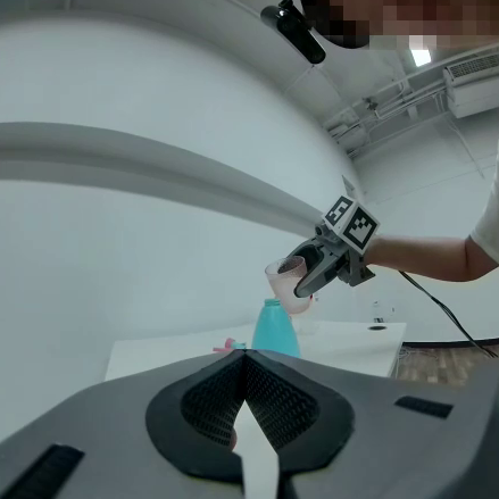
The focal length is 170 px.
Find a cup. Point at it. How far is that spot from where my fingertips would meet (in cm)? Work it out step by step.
Where the fingertips would meet: pixel (256, 346), depth ≈ 11.0 cm
Cup: pixel (289, 282), depth ≈ 30.0 cm
Forward = object depth - fingertip depth = 30.0 - 11.0 = 19.0 cm
Right of the fingertips ≈ 7.2 cm
Down from the fingertips ≈ -2.7 cm
Distance = √(forward² + right² + down²) = √(19.0² + 7.2² + (-2.7)²) = 20.5 cm
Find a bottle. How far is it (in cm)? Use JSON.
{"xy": [274, 329], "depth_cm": 23.6}
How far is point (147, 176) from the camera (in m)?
0.64
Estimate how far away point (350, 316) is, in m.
1.61
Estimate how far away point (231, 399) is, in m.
0.09
